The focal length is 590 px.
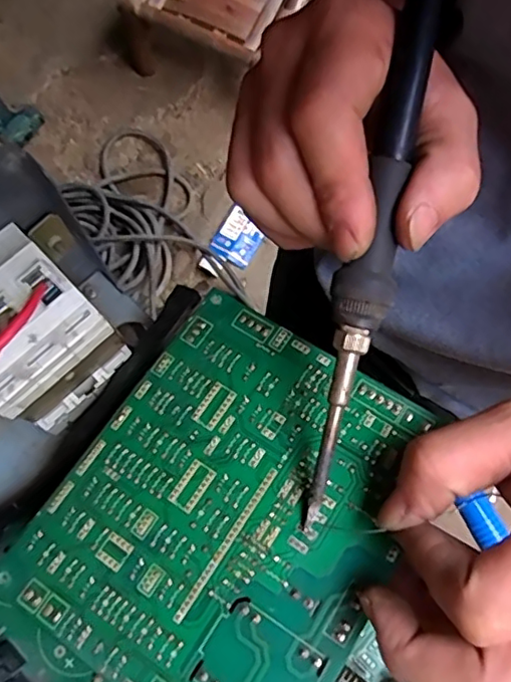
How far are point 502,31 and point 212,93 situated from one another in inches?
42.12

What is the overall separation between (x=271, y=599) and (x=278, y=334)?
0.102 metres

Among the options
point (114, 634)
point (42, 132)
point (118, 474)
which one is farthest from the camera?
point (42, 132)

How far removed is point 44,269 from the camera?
0.764 feet

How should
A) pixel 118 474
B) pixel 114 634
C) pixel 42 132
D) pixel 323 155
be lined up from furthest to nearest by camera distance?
pixel 42 132, pixel 118 474, pixel 114 634, pixel 323 155

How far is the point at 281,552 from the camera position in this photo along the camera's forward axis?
0.210 metres

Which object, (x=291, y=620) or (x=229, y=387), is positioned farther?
(x=229, y=387)

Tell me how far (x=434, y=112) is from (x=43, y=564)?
0.693 feet

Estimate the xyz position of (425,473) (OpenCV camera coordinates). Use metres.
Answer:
(0.055, 0.043, 0.188)

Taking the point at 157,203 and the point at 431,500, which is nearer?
the point at 431,500

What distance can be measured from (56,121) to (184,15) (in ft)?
1.028

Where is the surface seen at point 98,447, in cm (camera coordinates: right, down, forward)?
(-6.1, 4.2, 23.6)

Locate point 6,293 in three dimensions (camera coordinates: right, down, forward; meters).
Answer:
(-0.093, -0.018, 0.230)

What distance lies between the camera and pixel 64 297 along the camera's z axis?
23.0 centimetres

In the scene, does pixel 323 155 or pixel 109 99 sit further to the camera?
pixel 109 99

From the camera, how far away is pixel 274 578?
207 mm

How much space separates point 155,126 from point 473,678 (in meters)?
1.202

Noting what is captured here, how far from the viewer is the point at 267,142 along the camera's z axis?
0.194m

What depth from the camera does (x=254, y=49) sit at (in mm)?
1085

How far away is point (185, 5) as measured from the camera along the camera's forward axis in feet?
3.474

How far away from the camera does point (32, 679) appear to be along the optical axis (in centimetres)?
25.4

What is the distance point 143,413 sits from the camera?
0.786 ft

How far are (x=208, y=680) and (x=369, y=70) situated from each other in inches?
7.97
